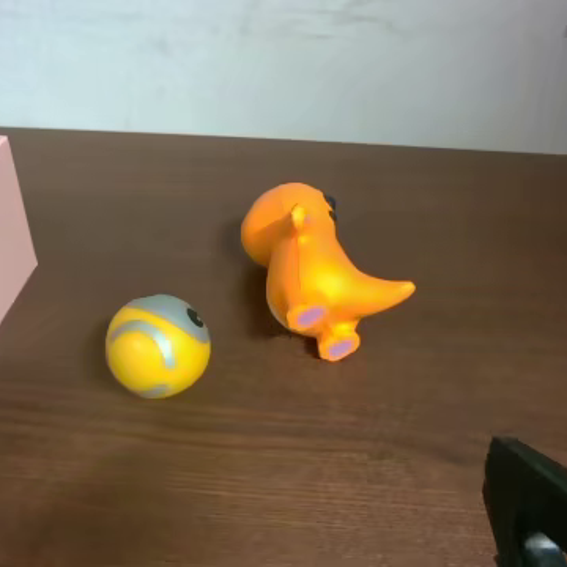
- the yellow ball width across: 57 mm
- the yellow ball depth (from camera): 277 mm
